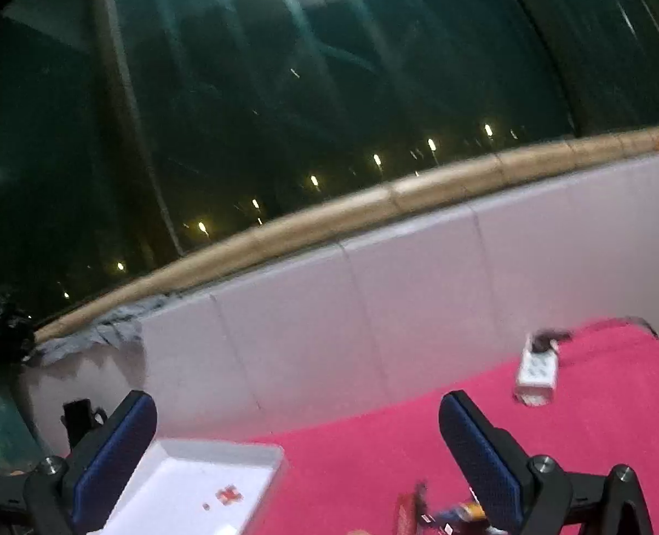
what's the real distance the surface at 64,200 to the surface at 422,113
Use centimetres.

77.2 centimetres

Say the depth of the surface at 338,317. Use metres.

0.456 metres

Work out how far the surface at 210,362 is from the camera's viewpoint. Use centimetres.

46.7 centimetres

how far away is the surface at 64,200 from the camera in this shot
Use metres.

0.549 metres

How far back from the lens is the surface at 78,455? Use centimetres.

5.7 centimetres

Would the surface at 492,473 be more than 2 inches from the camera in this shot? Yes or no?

Yes

